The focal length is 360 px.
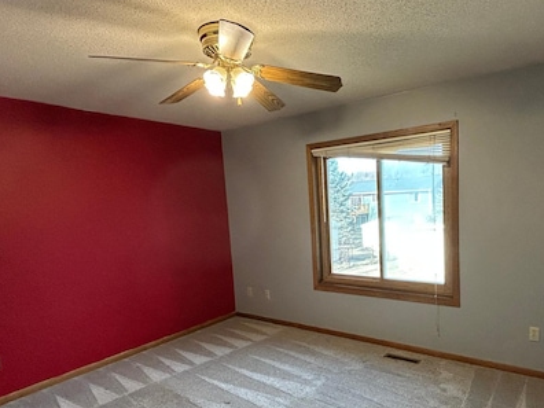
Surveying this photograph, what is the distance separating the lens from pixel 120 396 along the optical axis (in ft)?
9.16

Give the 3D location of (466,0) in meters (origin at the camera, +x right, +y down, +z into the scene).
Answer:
(0.88, -0.91, 1.56)

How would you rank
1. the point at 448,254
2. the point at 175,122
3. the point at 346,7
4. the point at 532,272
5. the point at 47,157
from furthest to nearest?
the point at 175,122 → the point at 47,157 → the point at 448,254 → the point at 532,272 → the point at 346,7

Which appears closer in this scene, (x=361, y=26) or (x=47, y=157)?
(x=361, y=26)

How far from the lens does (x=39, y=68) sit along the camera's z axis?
2539mm

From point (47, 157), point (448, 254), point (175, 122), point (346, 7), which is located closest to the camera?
point (346, 7)

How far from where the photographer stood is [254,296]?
4318 mm

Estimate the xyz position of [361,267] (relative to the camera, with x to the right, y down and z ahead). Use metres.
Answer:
(0.92, 0.65, 3.42)

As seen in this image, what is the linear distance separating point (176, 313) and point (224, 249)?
0.93 metres

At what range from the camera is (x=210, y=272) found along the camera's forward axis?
433cm

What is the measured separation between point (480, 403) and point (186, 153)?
3.61m

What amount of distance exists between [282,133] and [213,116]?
2.27 feet

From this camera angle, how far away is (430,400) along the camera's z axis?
7.00ft

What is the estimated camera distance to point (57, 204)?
131 inches

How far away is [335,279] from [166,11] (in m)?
2.64

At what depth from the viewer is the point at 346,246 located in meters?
3.57

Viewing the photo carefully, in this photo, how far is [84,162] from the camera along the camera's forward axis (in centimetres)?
350

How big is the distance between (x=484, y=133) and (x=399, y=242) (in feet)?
3.83

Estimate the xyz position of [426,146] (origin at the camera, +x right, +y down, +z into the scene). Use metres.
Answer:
(1.31, -0.48, 2.85)

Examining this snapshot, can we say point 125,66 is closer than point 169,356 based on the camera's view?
Yes

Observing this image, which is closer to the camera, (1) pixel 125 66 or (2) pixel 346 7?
(2) pixel 346 7

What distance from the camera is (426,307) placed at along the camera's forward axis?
2.82m

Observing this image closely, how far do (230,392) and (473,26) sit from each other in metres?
2.82
